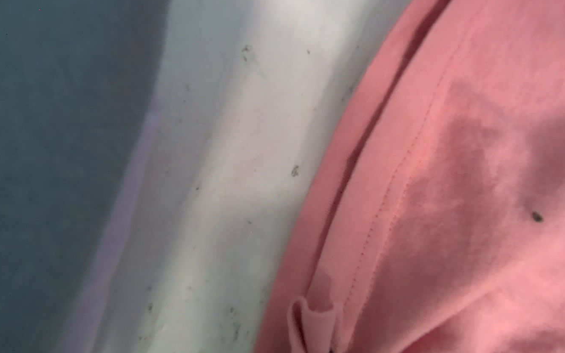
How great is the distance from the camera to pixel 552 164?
0.086 metres

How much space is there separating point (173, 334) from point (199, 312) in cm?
1.0

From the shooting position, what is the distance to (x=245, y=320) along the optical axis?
0.096 meters

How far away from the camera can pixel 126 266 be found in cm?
9.4

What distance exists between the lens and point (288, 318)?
0.292 feet

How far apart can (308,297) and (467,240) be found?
55 mm

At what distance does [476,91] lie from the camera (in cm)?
9.3

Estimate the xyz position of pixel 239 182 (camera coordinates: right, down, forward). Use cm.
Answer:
(-1.3, 0.2, 9.6)

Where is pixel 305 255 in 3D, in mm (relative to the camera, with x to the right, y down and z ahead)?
(8, 25, 95)

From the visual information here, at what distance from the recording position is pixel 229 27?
95 mm

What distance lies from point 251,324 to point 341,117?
7.2cm

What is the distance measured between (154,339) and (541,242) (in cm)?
12.8

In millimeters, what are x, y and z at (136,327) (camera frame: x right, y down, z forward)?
(-46, 45, 94)

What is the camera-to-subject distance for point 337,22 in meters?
0.097

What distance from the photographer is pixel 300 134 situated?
9.7cm

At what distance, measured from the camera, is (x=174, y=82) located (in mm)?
94

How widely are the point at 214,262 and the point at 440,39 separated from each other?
0.103m

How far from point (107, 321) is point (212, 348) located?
3.3 cm
